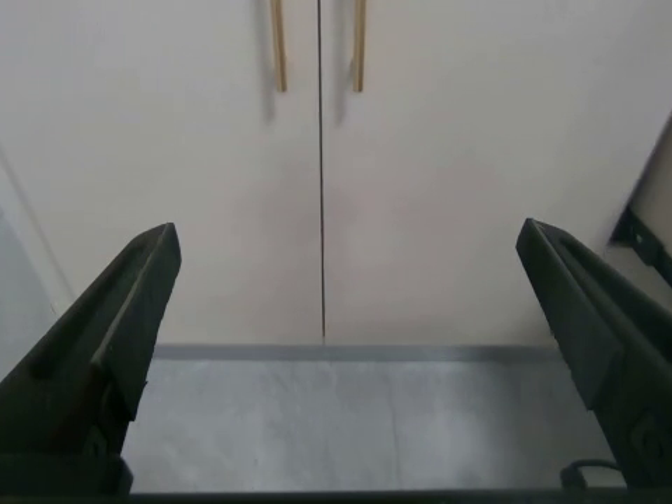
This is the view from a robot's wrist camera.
Which one is more distant from the lens: pixel x=245, y=143 or pixel x=431, y=454?
Answer: pixel x=431, y=454
Next, the distance between pixel x=357, y=349 and the cabinet doors near x=319, y=167. In mm, please. Roughly is fine. Just the number.
Answer: 426
Could you check which is nearer to the camera, pixel x=357, y=349 or the cabinet doors near x=319, y=167?
Answer: cabinet doors near x=319, y=167
Find the depth of pixel x=560, y=164. In mm, please. Roughly is fine. Just the number.
Answer: 600
Pixel x=389, y=268 and pixel x=265, y=144: distance in mm? Roughly is fine. Just the number.
Answer: 271
Is it pixel x=265, y=144 or pixel x=389, y=268 that's farther from the camera?
Answer: pixel x=389, y=268
How far does the camera sit from pixel x=342, y=427 in mm? Roughly is fine. Just the number.
Answer: 841
Using depth, how far is pixel x=431, y=454 from pixel x=342, y=427 in mm? Roughly is fine. Just the number.
Answer: 163
